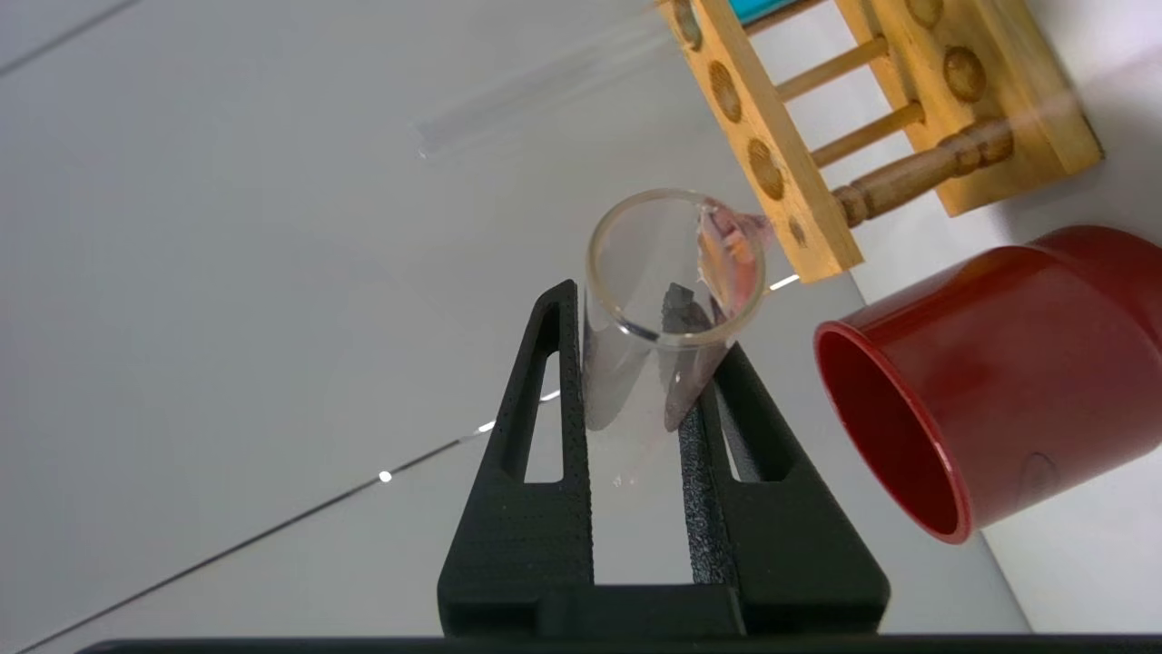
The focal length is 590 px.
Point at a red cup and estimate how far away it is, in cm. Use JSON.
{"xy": [990, 371], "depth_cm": 16.8}
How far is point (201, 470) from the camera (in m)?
0.418
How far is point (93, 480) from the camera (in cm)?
42.1
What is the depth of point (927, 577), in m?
0.395
